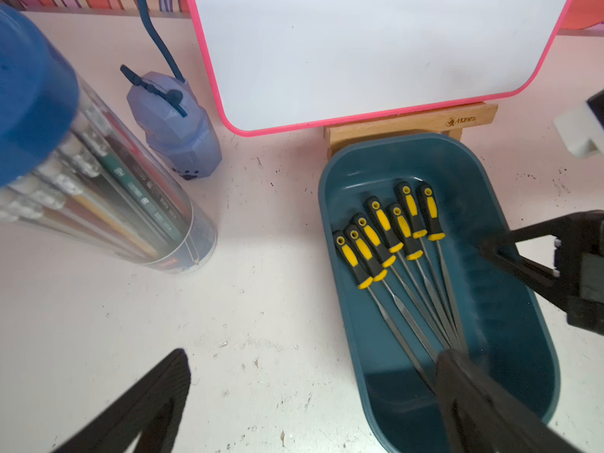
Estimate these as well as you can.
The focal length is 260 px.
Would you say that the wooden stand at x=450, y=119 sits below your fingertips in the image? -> no
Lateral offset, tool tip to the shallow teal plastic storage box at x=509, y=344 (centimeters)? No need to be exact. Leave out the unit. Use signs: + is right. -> +19
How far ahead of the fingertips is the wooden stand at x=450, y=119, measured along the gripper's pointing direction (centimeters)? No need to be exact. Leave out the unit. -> 23
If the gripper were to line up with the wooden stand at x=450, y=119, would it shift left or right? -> right
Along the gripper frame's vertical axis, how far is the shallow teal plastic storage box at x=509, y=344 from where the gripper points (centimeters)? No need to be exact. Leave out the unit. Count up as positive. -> -12
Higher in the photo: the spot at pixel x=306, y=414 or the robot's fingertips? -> the robot's fingertips
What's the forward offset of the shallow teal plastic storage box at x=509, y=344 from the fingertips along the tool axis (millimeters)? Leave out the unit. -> 103
